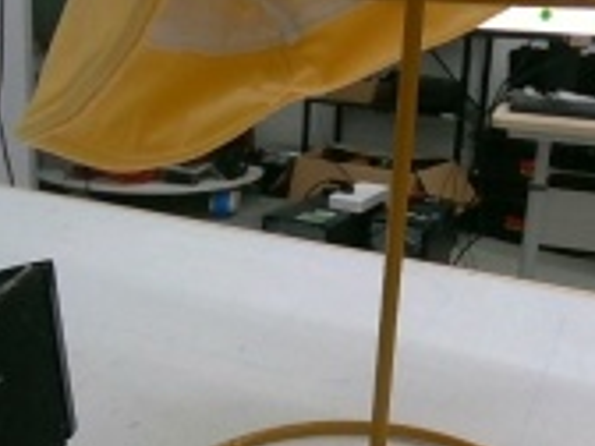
Query: Could you estimate how far the stand at (387,359) is from the camera? Roughly is fine. Tell me briefly.
Result: Close to 0.22 meters.
Query: Can you tell how much farther the camera is from point (419,231) than from point (437,419)? Roughly is fine. Tell me briefly.
Result: Estimated 1.55 meters.
Query: How far is it from point (154,1) over to the stand at (387,359)? Roughly is fine. Tell me briefly.
Result: Somewhere around 0.13 meters.
Query: Compute the depth of point (557,267) in camera coordinates. Roughly is fine. Tell me briefly.
Result: Roughly 2.25 meters from the viewpoint.
